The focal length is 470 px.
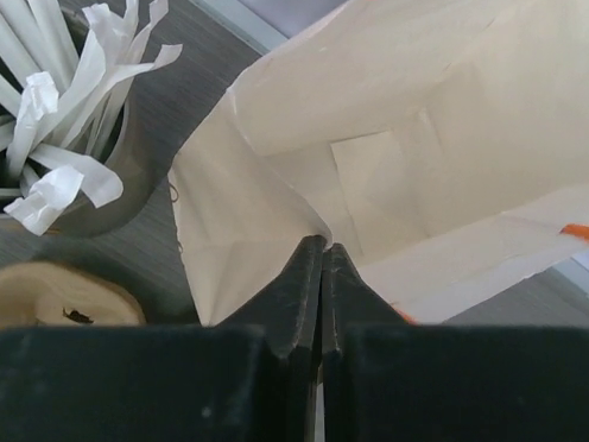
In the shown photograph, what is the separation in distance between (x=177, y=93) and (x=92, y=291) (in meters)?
0.177

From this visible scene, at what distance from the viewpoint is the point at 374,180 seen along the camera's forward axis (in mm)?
369

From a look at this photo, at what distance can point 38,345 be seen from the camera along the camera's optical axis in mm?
36

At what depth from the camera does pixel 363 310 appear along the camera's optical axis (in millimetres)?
88

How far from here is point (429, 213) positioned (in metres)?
0.358

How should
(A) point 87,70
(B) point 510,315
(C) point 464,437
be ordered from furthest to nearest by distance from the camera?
(B) point 510,315, (A) point 87,70, (C) point 464,437

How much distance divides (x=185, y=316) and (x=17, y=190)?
0.584 ft

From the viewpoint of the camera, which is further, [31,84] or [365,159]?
[365,159]

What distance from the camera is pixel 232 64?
404 millimetres

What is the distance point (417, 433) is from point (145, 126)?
1.258 ft

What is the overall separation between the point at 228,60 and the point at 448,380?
1.335 feet

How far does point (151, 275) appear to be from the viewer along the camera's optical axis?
37.3 cm

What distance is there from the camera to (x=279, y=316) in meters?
0.086

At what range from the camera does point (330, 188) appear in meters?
0.369

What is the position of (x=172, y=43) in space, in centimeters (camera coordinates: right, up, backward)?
(-10.3, 15.0, -39.3)

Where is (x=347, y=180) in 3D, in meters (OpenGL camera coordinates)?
(0.043, 0.033, -0.370)

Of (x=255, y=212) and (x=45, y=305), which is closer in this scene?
(x=255, y=212)

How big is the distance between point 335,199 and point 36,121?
232 millimetres

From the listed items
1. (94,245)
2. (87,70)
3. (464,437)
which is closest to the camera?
(464,437)

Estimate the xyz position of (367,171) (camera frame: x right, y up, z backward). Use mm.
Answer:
(59, 40, -370)

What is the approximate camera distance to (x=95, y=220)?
305 millimetres

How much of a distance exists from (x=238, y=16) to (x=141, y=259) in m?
0.227

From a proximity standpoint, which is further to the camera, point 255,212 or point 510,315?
point 510,315
